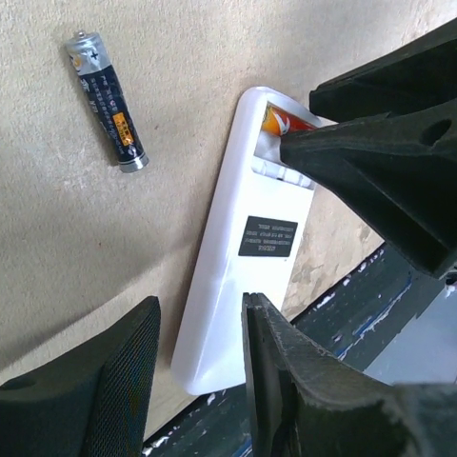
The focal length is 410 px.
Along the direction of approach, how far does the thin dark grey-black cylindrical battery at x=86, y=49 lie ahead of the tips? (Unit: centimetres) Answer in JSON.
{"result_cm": 3.1}

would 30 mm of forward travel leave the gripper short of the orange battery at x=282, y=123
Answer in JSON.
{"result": true}

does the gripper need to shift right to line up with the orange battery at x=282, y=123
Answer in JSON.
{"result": true}

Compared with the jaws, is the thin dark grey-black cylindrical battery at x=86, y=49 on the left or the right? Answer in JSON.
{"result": "left"}

